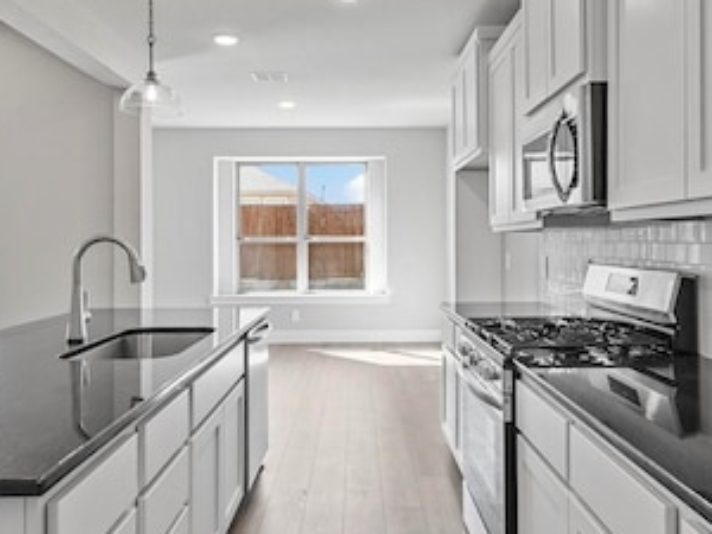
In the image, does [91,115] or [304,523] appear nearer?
[304,523]

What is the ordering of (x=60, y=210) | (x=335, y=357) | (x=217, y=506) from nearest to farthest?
1. (x=217, y=506)
2. (x=60, y=210)
3. (x=335, y=357)

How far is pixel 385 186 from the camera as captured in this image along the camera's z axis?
8.15 m

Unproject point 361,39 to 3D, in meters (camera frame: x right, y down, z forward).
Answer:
(0.04, -1.55, 4.68)

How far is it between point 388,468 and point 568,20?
8.37 ft

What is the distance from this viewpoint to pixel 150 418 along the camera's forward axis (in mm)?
1732

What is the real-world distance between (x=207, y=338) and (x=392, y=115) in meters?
5.04

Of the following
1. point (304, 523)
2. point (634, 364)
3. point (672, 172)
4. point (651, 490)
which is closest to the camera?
point (651, 490)

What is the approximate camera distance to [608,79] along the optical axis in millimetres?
2036

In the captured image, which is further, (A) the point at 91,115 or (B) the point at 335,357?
(B) the point at 335,357

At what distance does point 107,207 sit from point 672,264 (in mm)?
3996

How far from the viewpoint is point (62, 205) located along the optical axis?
504cm

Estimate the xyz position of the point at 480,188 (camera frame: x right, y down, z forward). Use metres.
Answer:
(1.04, -0.65, 5.75)

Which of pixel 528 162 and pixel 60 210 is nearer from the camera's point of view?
pixel 528 162

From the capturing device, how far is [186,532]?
2.14 m

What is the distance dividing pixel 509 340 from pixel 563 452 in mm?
727

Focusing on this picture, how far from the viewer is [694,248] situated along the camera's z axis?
221cm

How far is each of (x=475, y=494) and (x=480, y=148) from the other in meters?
2.12

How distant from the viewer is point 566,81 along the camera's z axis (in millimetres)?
2256

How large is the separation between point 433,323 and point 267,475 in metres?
4.71

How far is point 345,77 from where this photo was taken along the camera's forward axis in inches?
225

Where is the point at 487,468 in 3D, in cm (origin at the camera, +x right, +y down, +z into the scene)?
(46, 70, 245)

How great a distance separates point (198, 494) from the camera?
231cm
